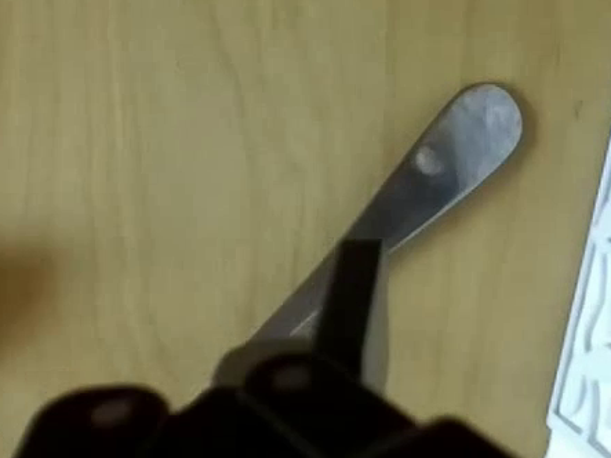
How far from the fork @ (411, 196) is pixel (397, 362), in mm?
51 millimeters.
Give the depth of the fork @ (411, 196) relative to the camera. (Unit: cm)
29.8 centimeters.
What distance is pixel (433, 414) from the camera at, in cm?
31.2 centimeters.
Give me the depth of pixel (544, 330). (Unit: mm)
309 millimeters.
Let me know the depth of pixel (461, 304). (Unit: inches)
12.1 inches.
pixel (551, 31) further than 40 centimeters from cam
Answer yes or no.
No.
